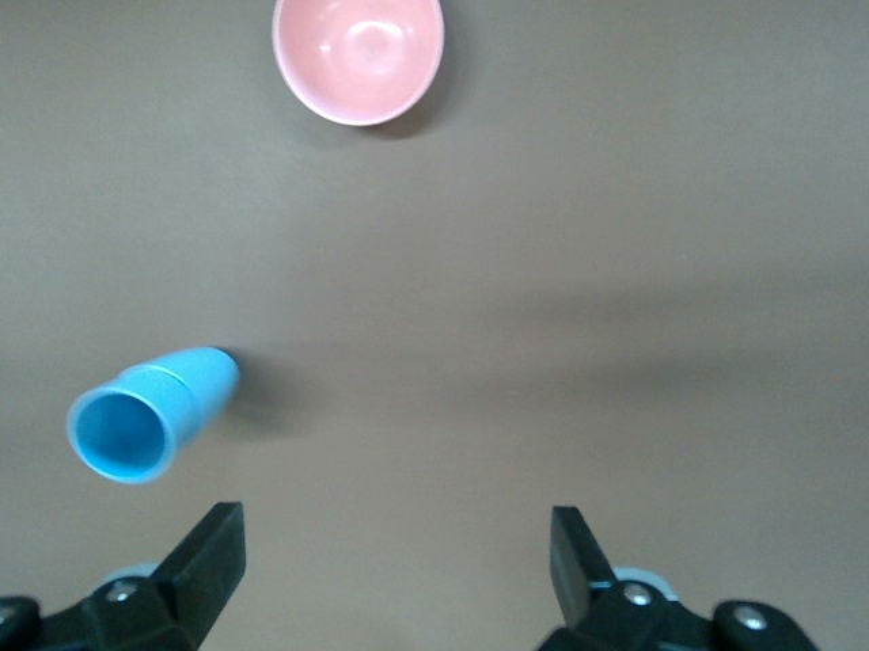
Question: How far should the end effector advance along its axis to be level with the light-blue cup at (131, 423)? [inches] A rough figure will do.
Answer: 12 in

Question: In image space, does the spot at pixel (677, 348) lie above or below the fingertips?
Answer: Above

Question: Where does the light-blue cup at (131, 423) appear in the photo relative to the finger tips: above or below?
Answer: Above

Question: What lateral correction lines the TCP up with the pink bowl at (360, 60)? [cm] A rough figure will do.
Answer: Left: 5 cm

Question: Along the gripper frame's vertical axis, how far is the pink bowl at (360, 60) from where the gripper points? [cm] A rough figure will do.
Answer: Up: 26 cm

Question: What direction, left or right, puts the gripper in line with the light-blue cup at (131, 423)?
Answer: Left

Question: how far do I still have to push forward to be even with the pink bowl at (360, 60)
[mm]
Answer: 327 mm

